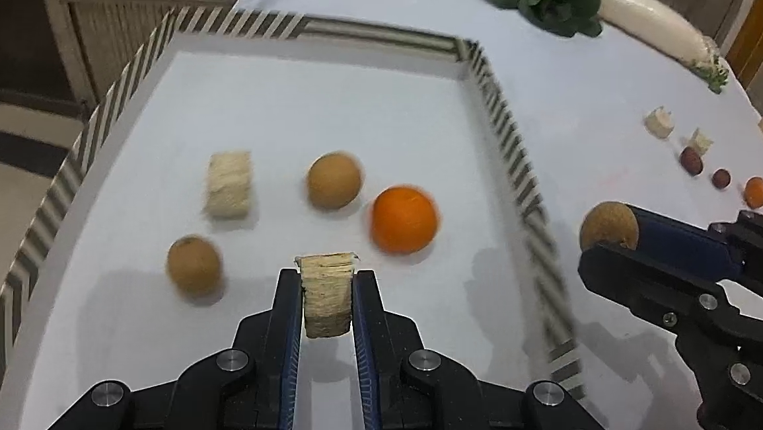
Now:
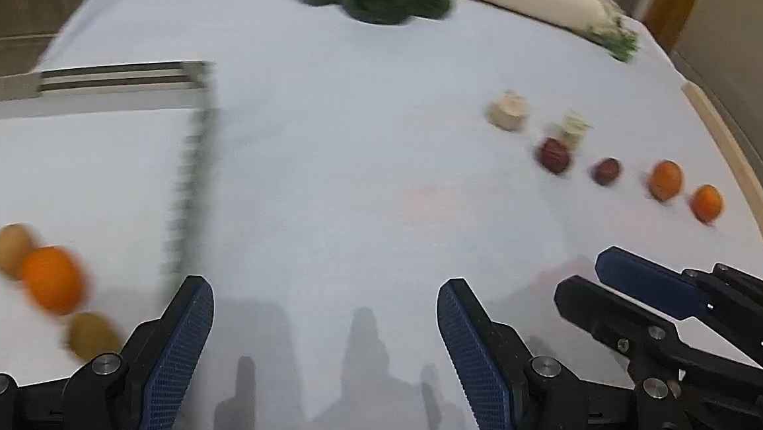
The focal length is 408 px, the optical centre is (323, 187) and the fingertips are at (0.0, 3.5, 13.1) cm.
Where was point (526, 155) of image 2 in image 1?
[674, 159]
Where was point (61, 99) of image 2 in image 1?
[320, 47]
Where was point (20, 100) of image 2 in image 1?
[265, 40]
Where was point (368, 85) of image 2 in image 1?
[566, 85]
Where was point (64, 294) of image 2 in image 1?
[425, 228]
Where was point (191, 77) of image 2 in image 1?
[459, 52]
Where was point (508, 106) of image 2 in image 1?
[663, 119]
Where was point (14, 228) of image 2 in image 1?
[339, 157]
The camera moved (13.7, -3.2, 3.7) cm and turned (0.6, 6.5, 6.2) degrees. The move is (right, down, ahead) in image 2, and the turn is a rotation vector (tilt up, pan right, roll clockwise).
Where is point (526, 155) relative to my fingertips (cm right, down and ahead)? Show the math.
Same point in image 1: (674, 159)
Lens distortion: too large to triangulate
Estimated depth ≈ 26.6 cm
Right of the camera ≈ 14.5 cm
Down from the camera ≈ -2.2 cm
From the fingertips = (right, down, depth) − fingertips = (14.5, -2.2, 26.6) − (0.0, 3.5, 13.1) = (14.5, -5.7, 13.5) cm
Between the fingers? no
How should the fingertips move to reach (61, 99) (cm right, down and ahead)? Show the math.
Same point in image 1: (320, 47)
Lens distortion: too large to triangulate
Estimated depth ≈ 23.7 cm
Right of the camera ≈ -18.3 cm
Down from the camera ≈ -6.1 cm
From the fingertips = (right, down, depth) − fingertips = (-18.3, -6.1, 23.7) − (0.0, 3.5, 13.1) = (-18.3, -9.6, 10.6) cm
Between the fingers? no
